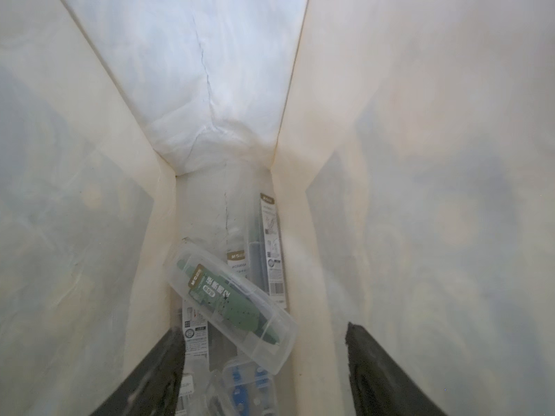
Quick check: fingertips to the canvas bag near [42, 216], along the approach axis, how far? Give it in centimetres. Still 2.9 cm.
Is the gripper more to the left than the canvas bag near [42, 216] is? Nope
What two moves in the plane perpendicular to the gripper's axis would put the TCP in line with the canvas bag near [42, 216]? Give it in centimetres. Go 9.9 cm left and 3.8 cm up.
